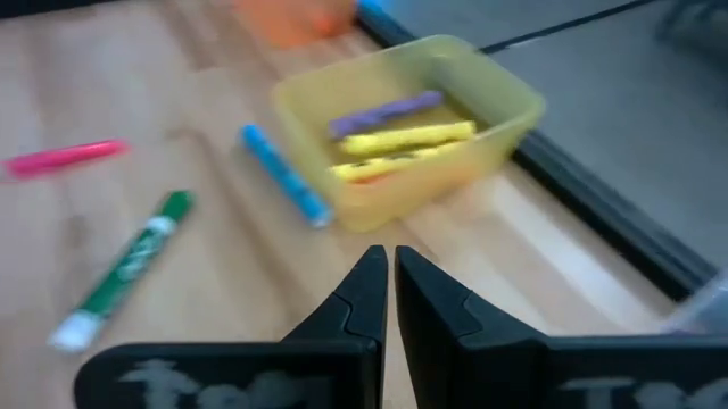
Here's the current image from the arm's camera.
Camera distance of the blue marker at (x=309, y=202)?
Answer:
~27.8 cm
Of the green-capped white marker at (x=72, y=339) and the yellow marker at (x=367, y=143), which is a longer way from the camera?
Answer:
The yellow marker
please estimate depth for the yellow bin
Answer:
~36.0 cm
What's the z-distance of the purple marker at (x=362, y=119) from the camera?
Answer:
~33.9 cm
